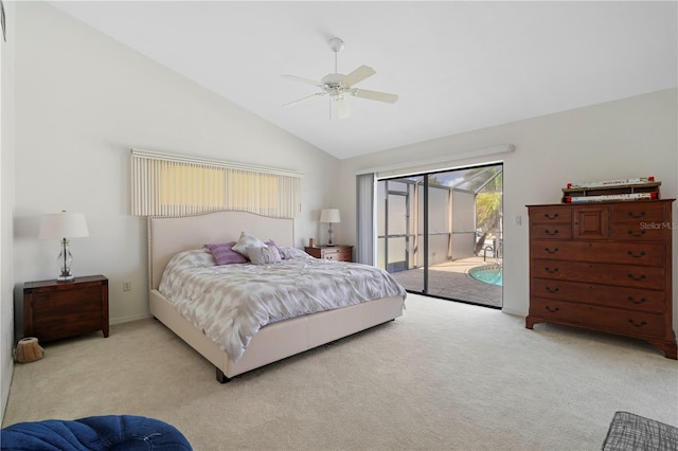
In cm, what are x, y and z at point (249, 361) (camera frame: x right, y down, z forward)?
(-68, 104, 245)

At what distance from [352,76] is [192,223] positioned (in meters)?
2.94

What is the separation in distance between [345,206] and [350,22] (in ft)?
11.8

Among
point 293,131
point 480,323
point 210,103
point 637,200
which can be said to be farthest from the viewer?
point 293,131

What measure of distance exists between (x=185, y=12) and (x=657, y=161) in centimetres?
477

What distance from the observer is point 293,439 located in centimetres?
179

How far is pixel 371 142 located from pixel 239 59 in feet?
7.82

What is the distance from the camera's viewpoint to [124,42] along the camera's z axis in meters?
3.79

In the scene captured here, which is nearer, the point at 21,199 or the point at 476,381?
the point at 476,381

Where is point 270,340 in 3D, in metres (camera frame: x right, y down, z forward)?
(-0.54, 0.92, 2.56)

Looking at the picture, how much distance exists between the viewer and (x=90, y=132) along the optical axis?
142 inches

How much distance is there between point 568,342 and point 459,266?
2.60 meters

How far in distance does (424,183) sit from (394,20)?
279 centimetres

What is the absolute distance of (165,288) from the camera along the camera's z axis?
3.69 m

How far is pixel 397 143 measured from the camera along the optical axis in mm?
5152

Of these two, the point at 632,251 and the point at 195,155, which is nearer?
the point at 632,251

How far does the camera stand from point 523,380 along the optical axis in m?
2.42

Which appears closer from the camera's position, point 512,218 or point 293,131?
point 512,218

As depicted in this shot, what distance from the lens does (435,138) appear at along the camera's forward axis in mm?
4762

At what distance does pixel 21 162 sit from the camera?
3.21 metres

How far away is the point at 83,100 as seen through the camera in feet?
11.7

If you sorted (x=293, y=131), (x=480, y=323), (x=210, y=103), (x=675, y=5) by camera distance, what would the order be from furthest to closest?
(x=293, y=131), (x=210, y=103), (x=480, y=323), (x=675, y=5)

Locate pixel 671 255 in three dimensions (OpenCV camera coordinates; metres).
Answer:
(2.92, 0.27, 2.83)
